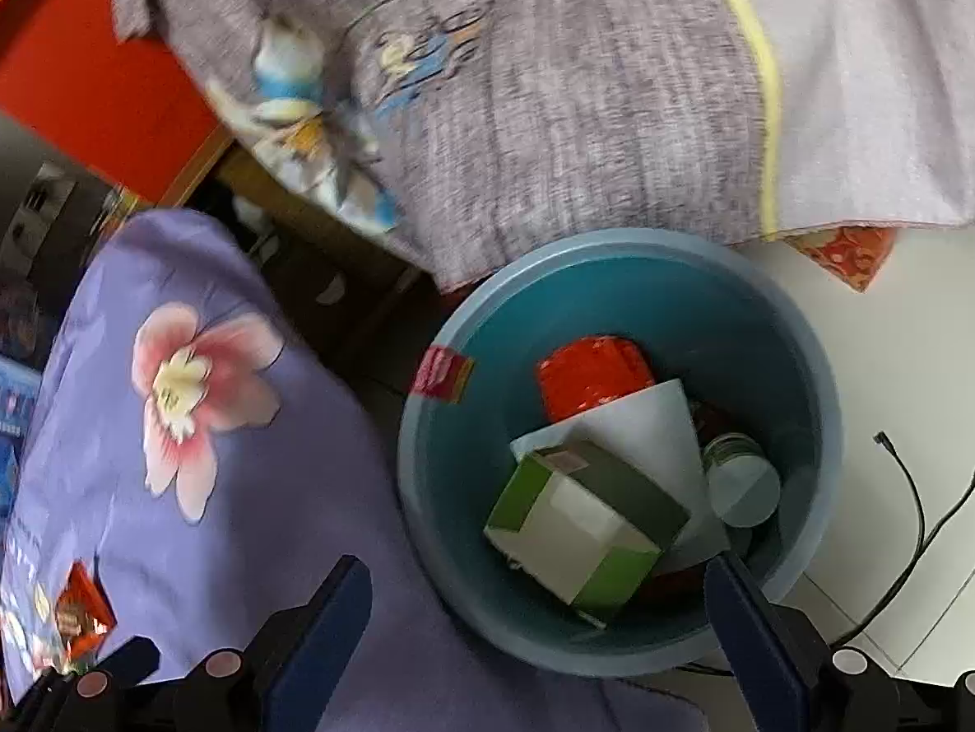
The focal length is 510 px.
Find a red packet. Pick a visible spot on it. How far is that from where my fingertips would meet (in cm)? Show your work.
Where the fingertips would meet: pixel (543, 567), depth ≈ 12.9 cm
Red packet: pixel (596, 377), depth ≈ 34.9 cm
Ahead = object depth − fingertip depth = 34.9 − 12.9 = 22.0 cm
Right of the fingertips ≈ 3.9 cm
Down from the fingertips ≈ -7.1 cm
Straight-line distance = √(ahead² + right² + down²) = √(22.0² + 3.9² + (-7.1)²) = 23.4 cm
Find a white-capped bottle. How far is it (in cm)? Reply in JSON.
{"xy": [745, 488], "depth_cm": 31.2}
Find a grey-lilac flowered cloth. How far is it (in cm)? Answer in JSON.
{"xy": [588, 64], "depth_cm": 24.3}
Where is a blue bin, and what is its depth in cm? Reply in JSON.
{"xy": [415, 476], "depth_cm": 27.8}
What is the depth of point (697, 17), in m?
0.222
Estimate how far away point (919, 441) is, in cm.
52.9
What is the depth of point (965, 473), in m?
0.491
